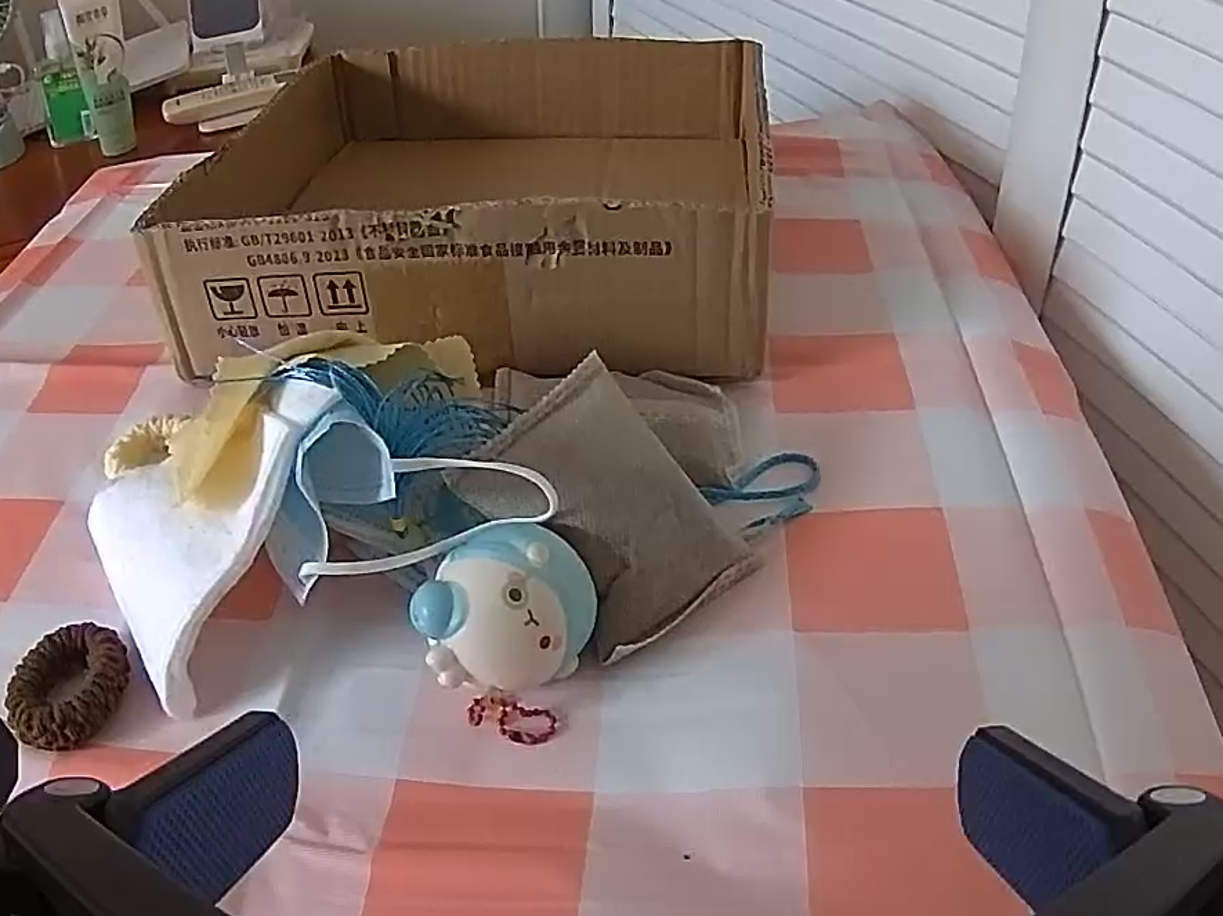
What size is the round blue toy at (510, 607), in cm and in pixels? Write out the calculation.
True size ≈ 4.6 cm
Edges: (431, 640), (590, 575)
Size in pixels = √((590 - 431)² + (640 - 575)²) = 172 px
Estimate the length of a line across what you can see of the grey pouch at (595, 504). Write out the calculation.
True size ≈ 7.7 cm
Edges: (524, 413), (684, 616)
Size in pixels = √((684 - 524)² + (616 - 413)²) = 258 px
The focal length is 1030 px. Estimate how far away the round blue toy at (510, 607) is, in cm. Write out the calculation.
Distance = focal length × true size / size in pixels = 1030 × 4.6 / 172 = 27.5 cm
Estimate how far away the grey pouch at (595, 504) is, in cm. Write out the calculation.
Distance = focal length × true size / size in pixels = 1030 × 7.7 / 258 = 30.7 cm
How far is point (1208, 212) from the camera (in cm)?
38.8
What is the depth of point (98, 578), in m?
0.325
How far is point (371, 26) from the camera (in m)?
1.045
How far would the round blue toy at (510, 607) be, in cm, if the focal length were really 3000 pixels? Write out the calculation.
Distance = focal length × true size / size in pixels = 3000 × 4.6 / 172 = 80.2 cm
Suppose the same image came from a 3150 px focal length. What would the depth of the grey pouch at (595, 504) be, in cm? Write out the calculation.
Distance = focal length × true size / size in pixels = 3150 × 7.7 / 258 = 94.0 cm
